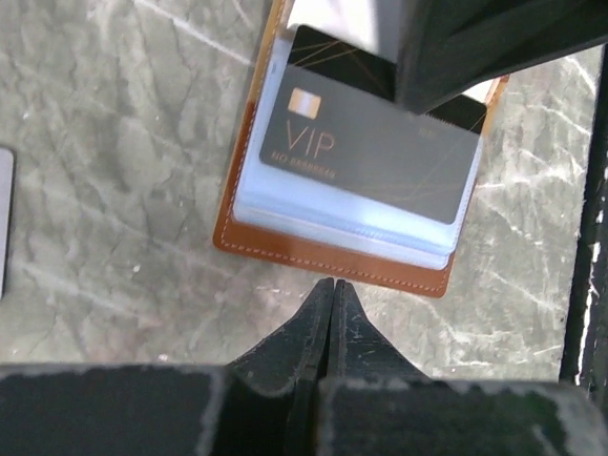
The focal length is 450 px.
**How far does the camera sit from the point at (293, 242)? Tell me briefly.**
The point at (293, 242) appears at a camera distance of 185 millimetres.

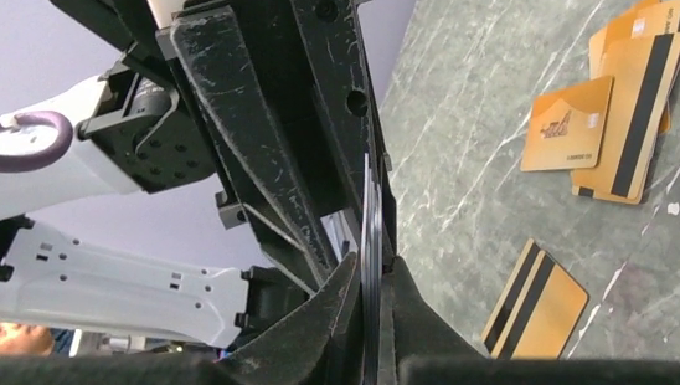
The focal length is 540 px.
**How far does the camera sit from the point at (537, 174)? Tell me briefly.**
The point at (537, 174) appears at a camera distance of 350 millimetres.

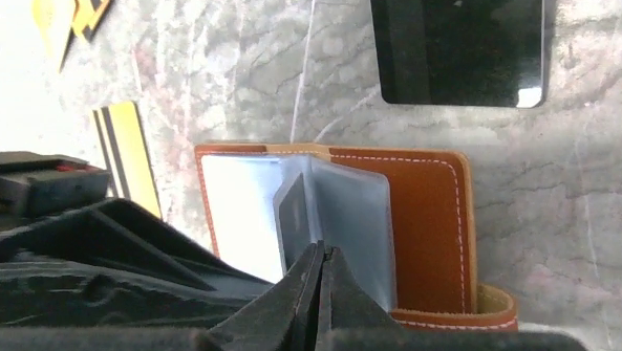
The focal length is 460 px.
**How far does the camera sit from the point at (101, 91)? Tell me briefly.**
The point at (101, 91) appears at a camera distance of 314 millimetres.

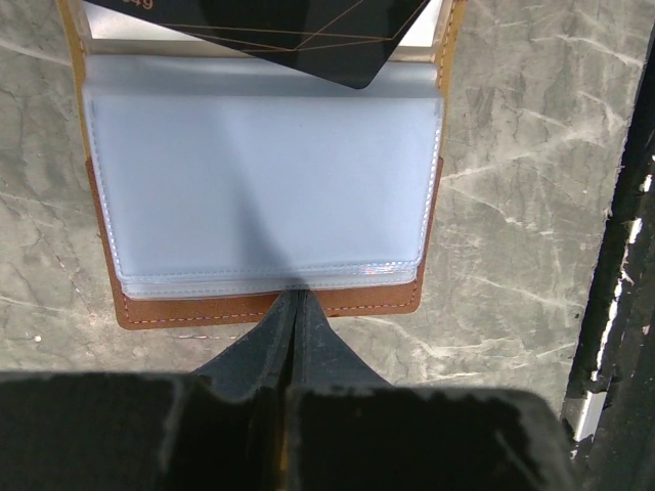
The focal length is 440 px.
**How far does the camera sit from the point at (70, 260)? Tell me briefly.**
The point at (70, 260) appears at a camera distance of 136 millimetres.

